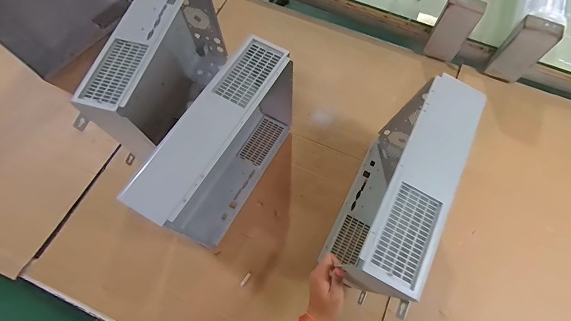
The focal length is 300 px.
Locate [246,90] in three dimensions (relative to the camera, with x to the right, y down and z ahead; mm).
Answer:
(-78, -143, 622)

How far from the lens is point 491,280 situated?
0.725m

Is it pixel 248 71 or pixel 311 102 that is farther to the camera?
pixel 311 102

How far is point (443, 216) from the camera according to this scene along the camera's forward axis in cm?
49.1

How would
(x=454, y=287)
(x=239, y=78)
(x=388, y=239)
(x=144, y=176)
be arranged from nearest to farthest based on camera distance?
(x=388, y=239) → (x=144, y=176) → (x=239, y=78) → (x=454, y=287)

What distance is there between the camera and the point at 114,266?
0.805 metres

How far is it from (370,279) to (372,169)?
1.238 feet

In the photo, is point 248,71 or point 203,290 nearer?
point 248,71

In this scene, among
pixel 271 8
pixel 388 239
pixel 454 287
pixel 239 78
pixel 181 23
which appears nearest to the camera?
pixel 388 239

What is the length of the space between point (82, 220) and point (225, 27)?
80.2cm

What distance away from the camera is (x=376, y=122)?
2.979 ft

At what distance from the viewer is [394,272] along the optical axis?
17.92 inches

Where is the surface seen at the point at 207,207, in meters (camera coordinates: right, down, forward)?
(-0.212, 0.128, 0.835)

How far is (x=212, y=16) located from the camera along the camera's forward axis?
90.9 centimetres

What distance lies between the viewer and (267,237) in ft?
2.609

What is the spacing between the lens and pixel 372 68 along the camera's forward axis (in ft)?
2.984

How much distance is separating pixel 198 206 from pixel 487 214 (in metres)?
0.778

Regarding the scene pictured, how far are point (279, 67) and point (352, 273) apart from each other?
42.5 cm

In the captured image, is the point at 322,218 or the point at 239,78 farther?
the point at 322,218

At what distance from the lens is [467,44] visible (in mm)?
947

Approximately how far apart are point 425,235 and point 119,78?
646 millimetres

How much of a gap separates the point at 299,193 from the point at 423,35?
0.662 m

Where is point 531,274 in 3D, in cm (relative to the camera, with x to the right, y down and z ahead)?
(59.7, 27.6, 70.3)
